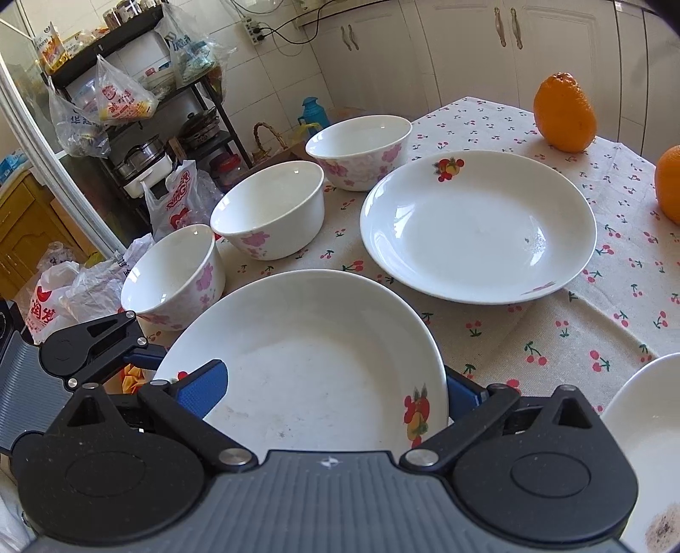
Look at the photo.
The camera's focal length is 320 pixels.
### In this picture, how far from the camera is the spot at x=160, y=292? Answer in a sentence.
It's about 289 mm away.

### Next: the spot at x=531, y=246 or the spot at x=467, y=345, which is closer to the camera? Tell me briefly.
Going with the spot at x=467, y=345.

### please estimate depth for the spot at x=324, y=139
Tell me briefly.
Estimated at 326 mm.

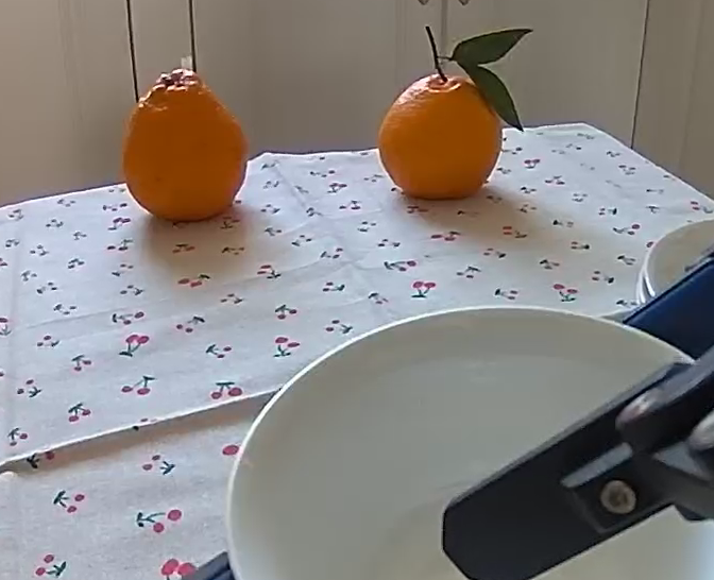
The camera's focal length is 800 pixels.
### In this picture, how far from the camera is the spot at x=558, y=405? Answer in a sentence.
It's about 185 mm away.

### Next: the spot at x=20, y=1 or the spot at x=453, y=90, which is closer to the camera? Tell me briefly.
Going with the spot at x=453, y=90.

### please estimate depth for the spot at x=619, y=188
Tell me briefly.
Estimated at 535 mm.

